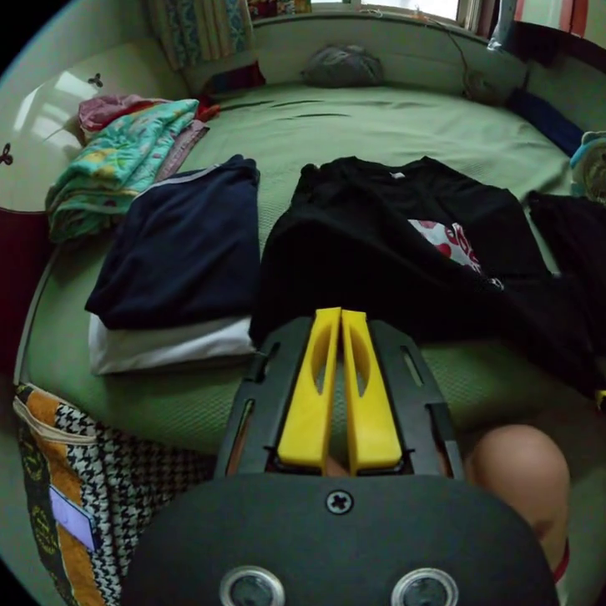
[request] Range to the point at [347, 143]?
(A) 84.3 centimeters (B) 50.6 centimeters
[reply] B
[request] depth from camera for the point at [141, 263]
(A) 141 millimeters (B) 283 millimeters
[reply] B
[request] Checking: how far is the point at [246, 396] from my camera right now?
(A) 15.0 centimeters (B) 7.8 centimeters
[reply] B
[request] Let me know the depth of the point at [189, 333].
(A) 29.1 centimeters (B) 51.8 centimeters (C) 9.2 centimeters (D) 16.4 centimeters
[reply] A
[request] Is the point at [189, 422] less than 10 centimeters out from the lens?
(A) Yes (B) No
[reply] B
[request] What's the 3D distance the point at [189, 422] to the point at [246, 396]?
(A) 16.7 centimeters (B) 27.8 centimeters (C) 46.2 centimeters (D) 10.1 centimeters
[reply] B
